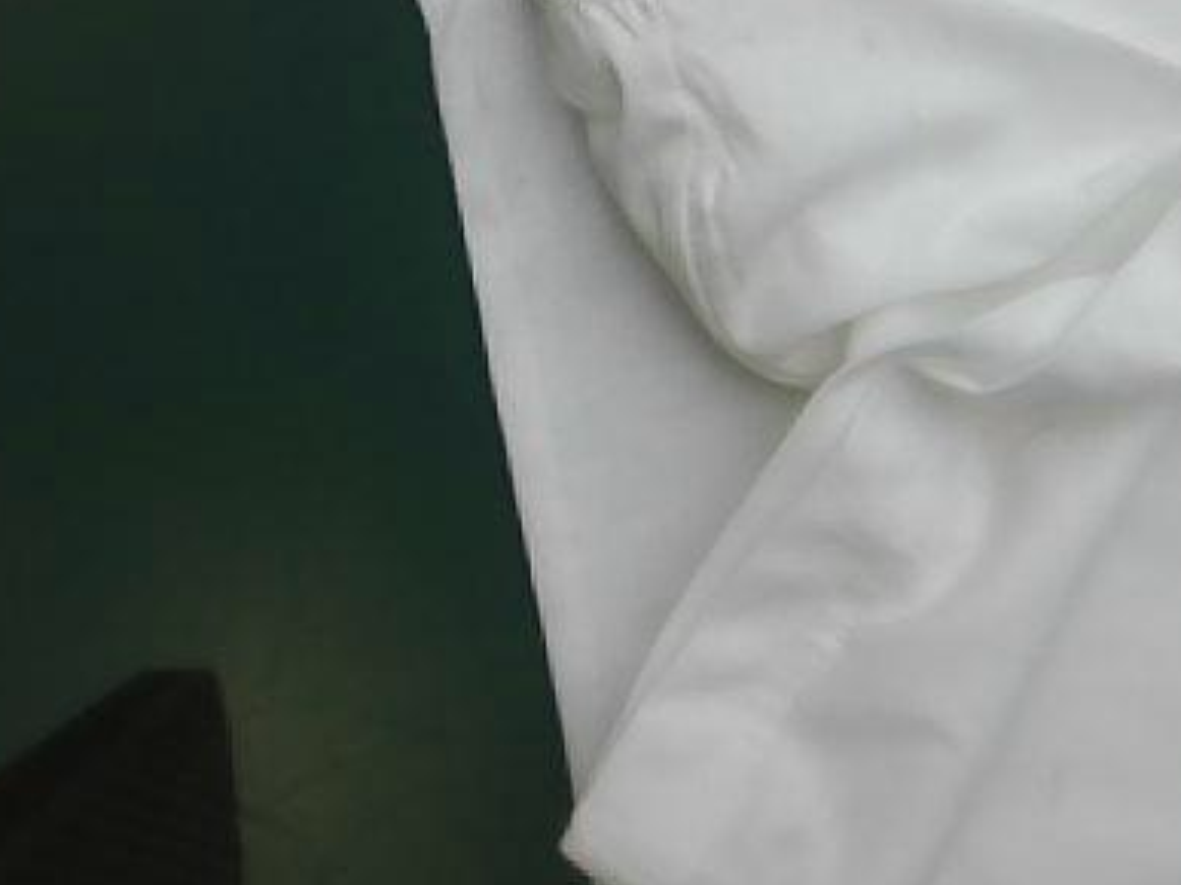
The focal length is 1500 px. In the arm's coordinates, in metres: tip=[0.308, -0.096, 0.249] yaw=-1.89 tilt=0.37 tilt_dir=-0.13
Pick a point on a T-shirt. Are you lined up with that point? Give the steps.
T-shirt: at (1170, 117)
Going straight down, the gripper lands at: (795, 566)
Error right in the image ≈ 0.068 m
Error up in the image ≈ 0.075 m
Image right, in the arm's axes = (cos(yaw), sin(yaw)) = (cos(-1.89), sin(-1.89)) = (-0.314, -0.949)
Image up, in the arm's axes = (-sin(yaw), cos(yaw)) = (0.949, -0.314)
Move = error right * image right + error up * image up = 0.068 * (-0.314, -0.949) + 0.075 * (0.949, -0.314) = (0.050, -0.088) m
New position = tip + move = (0.308, -0.096) + (0.050, -0.088) = (0.358, -0.184) m
Distance to move = sqrt(0.050^2 + (-0.088)^2) = 0.101 m
Lined up (within 0.02 m)? 0.101 >= 0.02, so no
